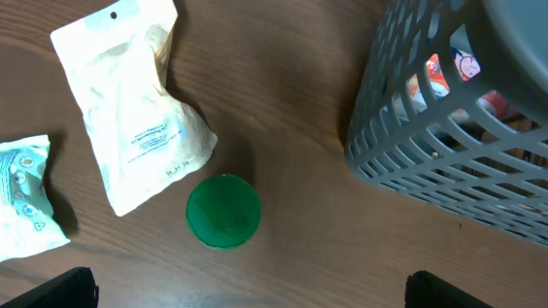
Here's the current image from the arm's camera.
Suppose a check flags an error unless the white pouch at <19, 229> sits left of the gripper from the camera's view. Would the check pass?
yes
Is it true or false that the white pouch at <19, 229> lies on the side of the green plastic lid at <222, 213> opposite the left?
false
